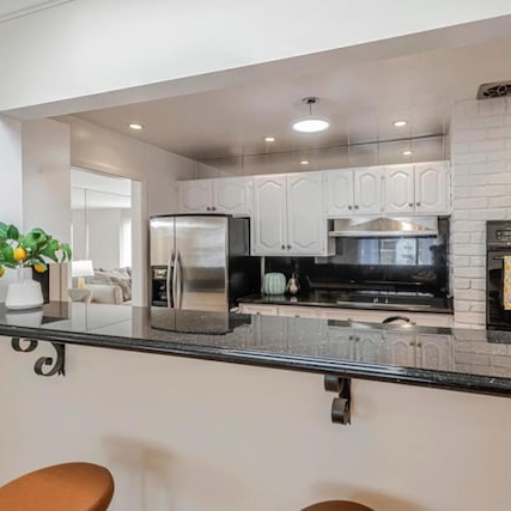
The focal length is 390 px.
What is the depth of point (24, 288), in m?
1.63
